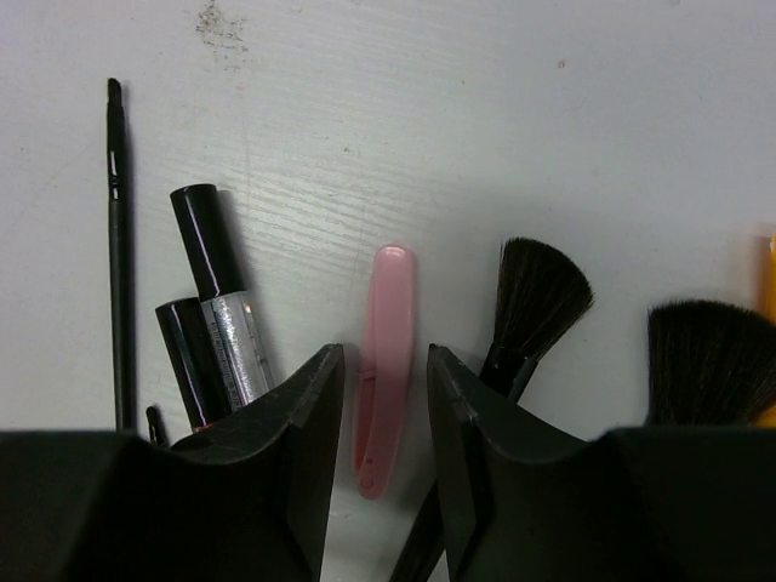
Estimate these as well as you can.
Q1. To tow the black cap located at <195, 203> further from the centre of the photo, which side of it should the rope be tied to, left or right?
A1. left

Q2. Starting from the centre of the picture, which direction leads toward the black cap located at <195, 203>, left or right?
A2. left

